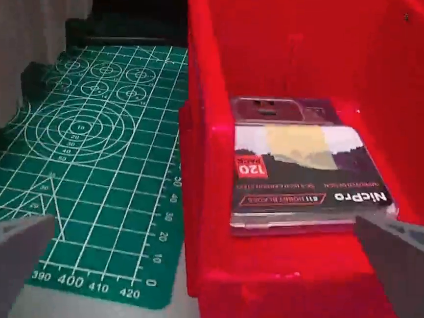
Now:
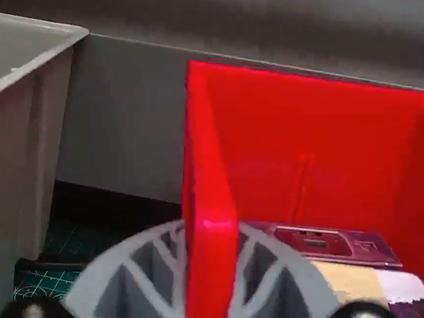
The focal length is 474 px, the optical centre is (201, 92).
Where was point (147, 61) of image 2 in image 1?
out of view
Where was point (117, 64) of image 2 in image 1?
out of view
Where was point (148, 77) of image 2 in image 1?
out of view
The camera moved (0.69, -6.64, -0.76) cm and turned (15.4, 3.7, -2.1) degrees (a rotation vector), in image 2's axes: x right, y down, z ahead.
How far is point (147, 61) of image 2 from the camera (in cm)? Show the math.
Match in image 1: out of view, so can't triangulate
Depth: about 22.5 cm
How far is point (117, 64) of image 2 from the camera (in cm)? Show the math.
Match in image 1: out of view, so can't triangulate
Depth: about 22.6 cm
